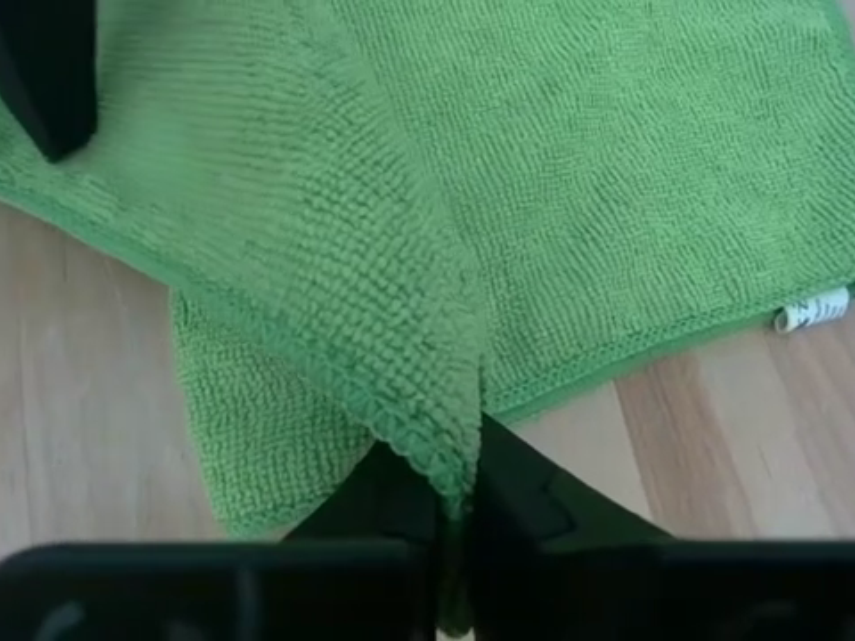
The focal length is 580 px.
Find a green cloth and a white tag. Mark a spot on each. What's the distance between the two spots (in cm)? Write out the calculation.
Green cloth: pixel (709, 184), depth ~ 15.3 cm
White tag: pixel (816, 310), depth ~ 15.1 cm
Gap in the image plane ~ 4.4 cm
Depth gap = 15.3 - 15.1 = 0.2 cm
Total distance = sqrt(gap in the image plane**2 + depth gap**2) = sqrt(4.4**2 + 0.2**2) = 4.4 cm
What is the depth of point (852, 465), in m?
0.15
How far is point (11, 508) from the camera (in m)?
0.12
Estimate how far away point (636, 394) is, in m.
0.15
